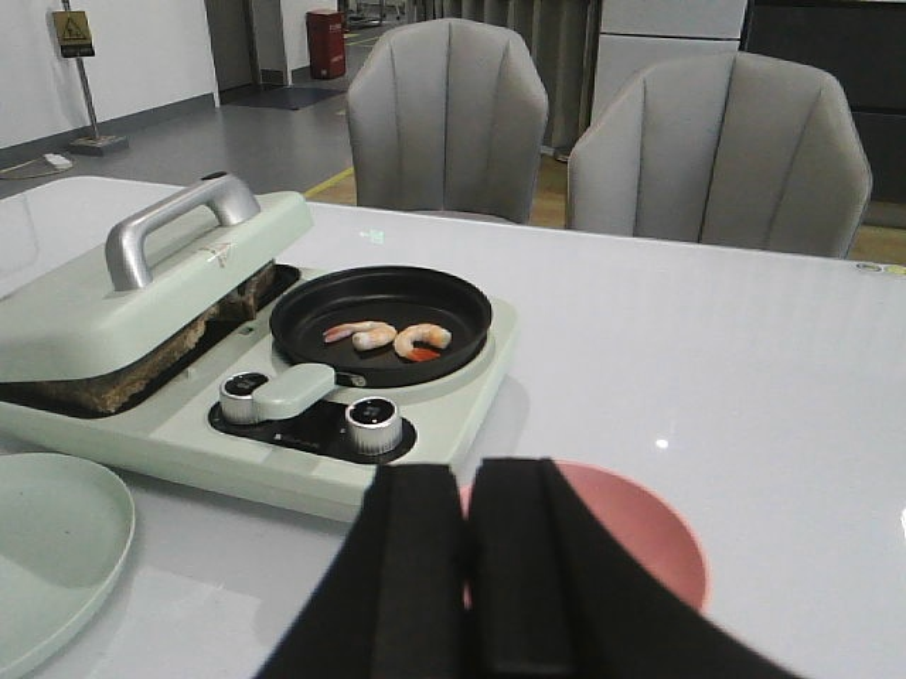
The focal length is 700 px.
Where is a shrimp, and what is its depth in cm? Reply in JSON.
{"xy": [426, 333], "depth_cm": 51.7}
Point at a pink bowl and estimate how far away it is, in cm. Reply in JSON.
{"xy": [637, 517], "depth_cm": 36.0}
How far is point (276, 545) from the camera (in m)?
0.419
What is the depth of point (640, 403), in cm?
55.7
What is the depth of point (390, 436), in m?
0.399
